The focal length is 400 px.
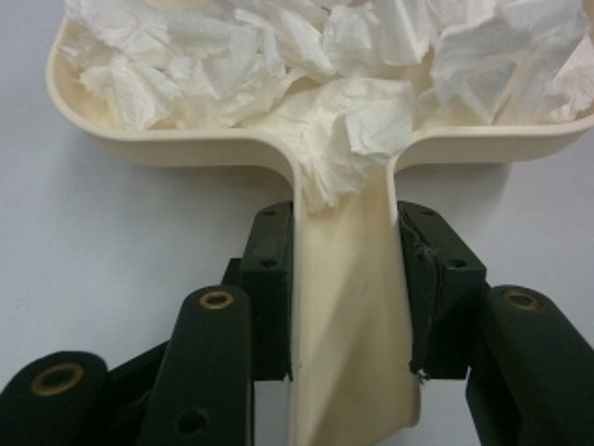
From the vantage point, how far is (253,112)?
114 mm

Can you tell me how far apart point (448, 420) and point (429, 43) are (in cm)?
11.1

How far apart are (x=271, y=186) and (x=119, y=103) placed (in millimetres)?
63

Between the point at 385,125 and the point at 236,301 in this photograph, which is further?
the point at 385,125

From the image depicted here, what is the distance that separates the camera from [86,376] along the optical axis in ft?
0.190

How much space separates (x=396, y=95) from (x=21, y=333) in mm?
142

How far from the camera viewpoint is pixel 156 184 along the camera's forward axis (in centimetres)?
16.1

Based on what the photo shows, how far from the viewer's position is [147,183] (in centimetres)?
16.2

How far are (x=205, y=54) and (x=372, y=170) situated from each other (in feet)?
0.200

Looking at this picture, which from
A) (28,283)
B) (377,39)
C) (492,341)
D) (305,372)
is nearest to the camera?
(492,341)

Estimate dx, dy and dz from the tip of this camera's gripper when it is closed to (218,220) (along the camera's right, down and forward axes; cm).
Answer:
(-4.2, -0.9, 4.0)

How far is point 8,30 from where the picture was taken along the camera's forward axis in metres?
0.208

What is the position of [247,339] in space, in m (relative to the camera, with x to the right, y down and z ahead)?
(-0.007, 0.017, 0.060)

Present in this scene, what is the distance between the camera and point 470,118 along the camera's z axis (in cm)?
11.0

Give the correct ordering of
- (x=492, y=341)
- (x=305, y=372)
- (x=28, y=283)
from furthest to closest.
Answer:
(x=28, y=283), (x=305, y=372), (x=492, y=341)

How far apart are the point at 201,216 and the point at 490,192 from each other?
0.111 m

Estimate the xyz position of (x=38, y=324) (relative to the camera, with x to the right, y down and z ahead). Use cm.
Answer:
(-8.8, 3.4, 13.8)

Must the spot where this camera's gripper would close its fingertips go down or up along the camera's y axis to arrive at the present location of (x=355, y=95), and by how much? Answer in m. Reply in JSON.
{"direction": "up", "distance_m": 0.043}

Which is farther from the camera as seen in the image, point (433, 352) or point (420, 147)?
point (420, 147)

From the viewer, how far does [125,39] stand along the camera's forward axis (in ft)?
0.383

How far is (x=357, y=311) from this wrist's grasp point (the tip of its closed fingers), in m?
0.025

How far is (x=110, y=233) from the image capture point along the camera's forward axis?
15.3 cm

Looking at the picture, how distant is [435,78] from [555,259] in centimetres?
8.1

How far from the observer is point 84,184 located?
163 mm

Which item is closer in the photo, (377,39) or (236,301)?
(236,301)

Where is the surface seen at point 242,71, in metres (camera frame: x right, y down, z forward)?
(-0.015, -0.043, 0.114)

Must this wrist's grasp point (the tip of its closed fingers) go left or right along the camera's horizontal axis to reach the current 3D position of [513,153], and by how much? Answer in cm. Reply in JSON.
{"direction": "right", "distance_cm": 4.5}
